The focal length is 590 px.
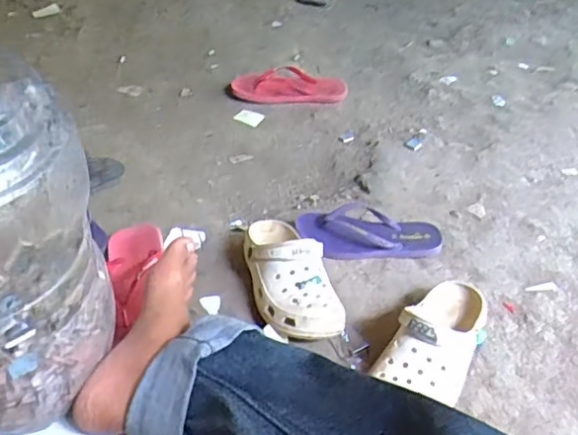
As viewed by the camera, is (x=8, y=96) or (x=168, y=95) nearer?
(x=8, y=96)

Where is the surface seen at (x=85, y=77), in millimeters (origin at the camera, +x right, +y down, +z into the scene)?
(-511, -351, 1488)

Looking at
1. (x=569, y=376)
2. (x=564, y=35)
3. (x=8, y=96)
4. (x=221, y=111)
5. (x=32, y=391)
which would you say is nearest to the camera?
(x=8, y=96)

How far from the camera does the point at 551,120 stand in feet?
4.081

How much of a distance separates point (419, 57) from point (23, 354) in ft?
4.264

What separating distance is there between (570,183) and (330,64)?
696mm

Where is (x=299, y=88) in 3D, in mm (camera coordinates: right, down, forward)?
(25, -297, 1370)

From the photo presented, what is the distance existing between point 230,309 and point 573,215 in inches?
24.59

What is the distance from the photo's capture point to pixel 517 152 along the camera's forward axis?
45.47 inches

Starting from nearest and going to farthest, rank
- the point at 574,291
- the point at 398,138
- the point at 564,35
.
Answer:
the point at 574,291 < the point at 398,138 < the point at 564,35

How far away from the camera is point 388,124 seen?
1281 mm

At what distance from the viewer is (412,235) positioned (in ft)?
3.137

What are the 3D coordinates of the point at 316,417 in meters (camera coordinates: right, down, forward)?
(0.023, 0.168, 0.497)

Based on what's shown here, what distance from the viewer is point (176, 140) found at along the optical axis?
1269mm

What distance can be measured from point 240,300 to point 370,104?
27.77 inches

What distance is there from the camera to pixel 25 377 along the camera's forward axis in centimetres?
50.3

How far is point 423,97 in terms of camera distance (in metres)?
1.396

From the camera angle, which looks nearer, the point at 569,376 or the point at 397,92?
the point at 569,376

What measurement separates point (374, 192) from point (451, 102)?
40.6 centimetres

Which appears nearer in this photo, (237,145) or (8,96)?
(8,96)

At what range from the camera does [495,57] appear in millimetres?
1528

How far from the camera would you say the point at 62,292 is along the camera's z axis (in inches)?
19.94

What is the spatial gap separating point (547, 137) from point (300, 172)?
0.501 metres
